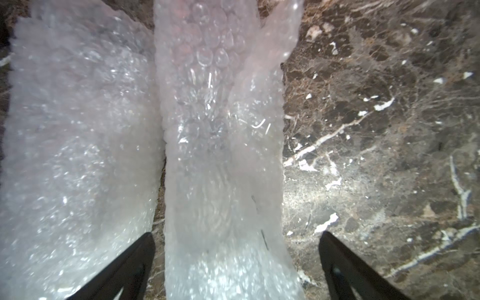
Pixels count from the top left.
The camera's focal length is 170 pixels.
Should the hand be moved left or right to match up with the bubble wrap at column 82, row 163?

Left, judging by the image.

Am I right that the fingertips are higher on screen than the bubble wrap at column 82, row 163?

No.

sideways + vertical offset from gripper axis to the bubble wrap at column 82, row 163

You'd move 9.0 cm to the left and 3.5 cm up.

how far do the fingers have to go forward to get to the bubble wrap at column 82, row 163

Something like 2.2 cm.

